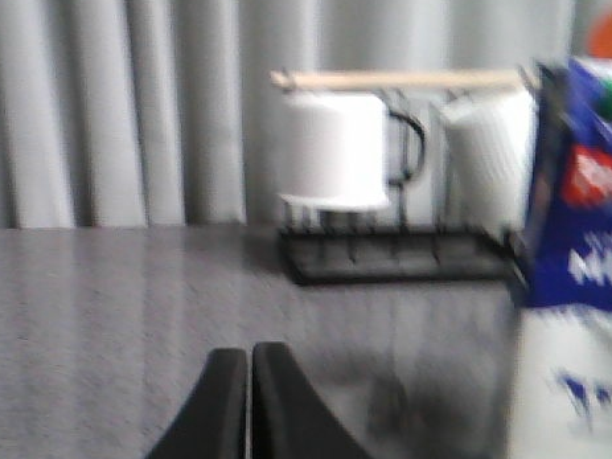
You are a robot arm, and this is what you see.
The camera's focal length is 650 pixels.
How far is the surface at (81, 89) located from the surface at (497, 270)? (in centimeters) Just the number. 46.6
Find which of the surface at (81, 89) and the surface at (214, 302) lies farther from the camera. surface at (81, 89)
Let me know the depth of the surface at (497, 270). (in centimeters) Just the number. 61.1
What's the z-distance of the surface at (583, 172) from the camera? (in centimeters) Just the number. 25.2
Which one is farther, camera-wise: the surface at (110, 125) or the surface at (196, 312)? surface at (110, 125)
